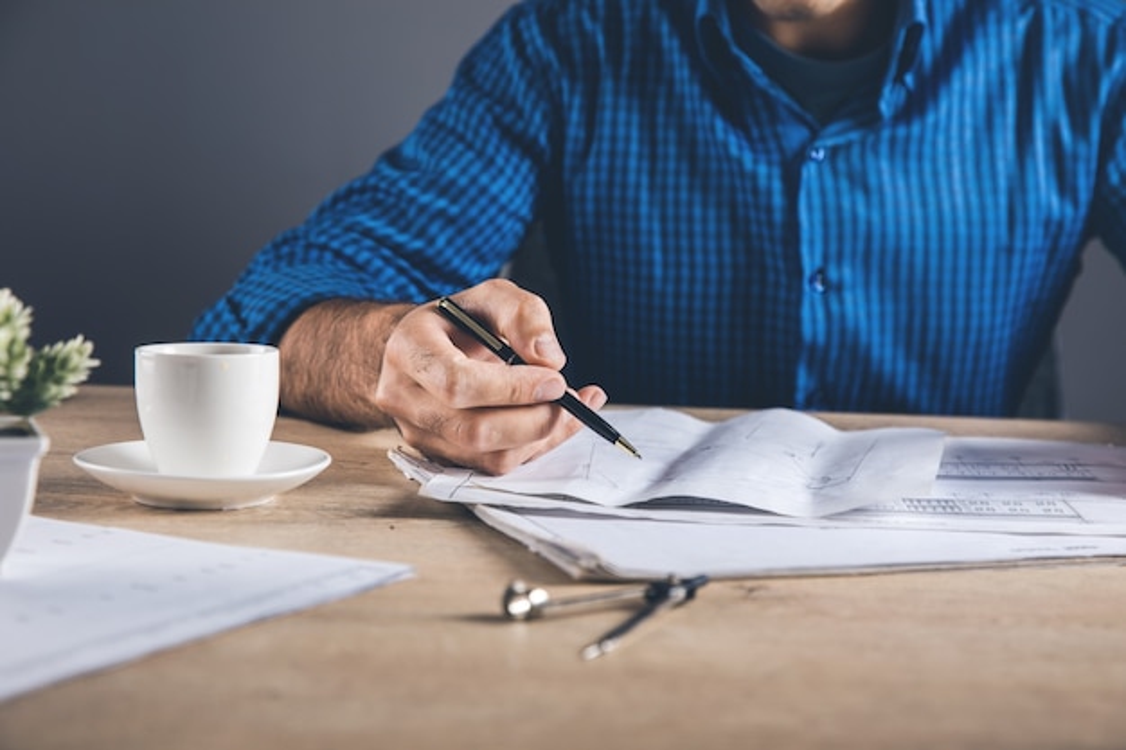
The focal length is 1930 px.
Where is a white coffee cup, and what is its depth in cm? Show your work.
Location: (207, 405)
Opposite edges: (137, 389), (272, 421)
Size in the image = √((272 − 137)² + (421 − 389)²) = 139 px
True size ≈ 7.3 cm
Distance from the camera = focal length × true size ÷ size in the image = 1930 × 7.3 ÷ 139 = 101.4 cm
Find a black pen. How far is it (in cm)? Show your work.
Location: (517, 360)
Opposite edges: (437, 301), (639, 457)
Size in the image = √((639 − 437)² + (457 − 301)²) = 255 px
True size ≈ 14.8 cm
Distance from the camera = focal length × true size ÷ size in the image = 1930 × 14.8 ÷ 255 = 112.0 cm
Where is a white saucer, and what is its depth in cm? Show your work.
Location: (202, 490)
Opposite edges: (74, 461), (322, 470)
Size in the image = √((322 − 74)² + (470 − 461)²) = 248 px
True size ≈ 12.9 cm
Distance from the camera = focal length × true size ÷ size in the image = 1930 × 12.9 ÷ 248 = 100.4 cm
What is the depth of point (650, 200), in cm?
167.2
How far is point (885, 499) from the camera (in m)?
1.014
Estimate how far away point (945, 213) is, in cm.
161.6
